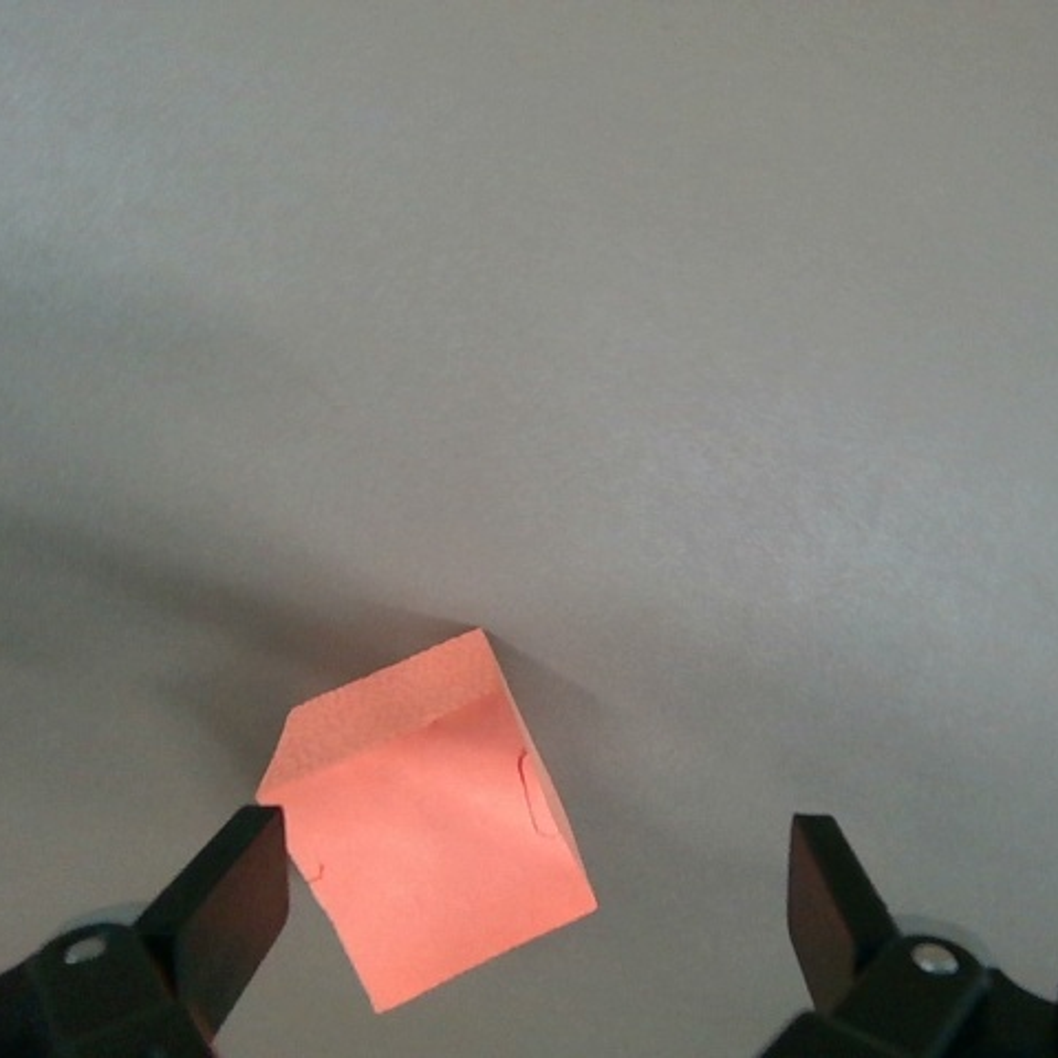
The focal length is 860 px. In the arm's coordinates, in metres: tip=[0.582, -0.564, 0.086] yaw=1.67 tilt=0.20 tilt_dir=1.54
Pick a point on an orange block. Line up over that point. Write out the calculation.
Orange block: at (433, 827)
Spot straight below the gripper: (520, 794)
Error right in the picture ≈ -0.020 m
Error up in the picture ≈ -0.005 m
Picture right, in the arm's axes = (cos(yaw), sin(yaw)) = (cos(1.67), sin(1.67)) = (-0.099, 0.995)
Picture up, in the arm's axes = (-sin(yaw), cos(yaw)) = (-0.995, -0.099)
Move = error right × picture right + error up × picture up = -0.020 × (-0.099, 0.995) + (-0.005) × (-0.995, -0.099) = (0.007, -0.019) m
New position = tip + move = (0.582, -0.564) + (0.007, -0.019) = (0.589, -0.583) m
Length of the move = √(0.007² + (-0.019)²) = 0.02025 m
Lined up before the move (within 0.02 m)? 0.02025 ≥ 0.02, so no
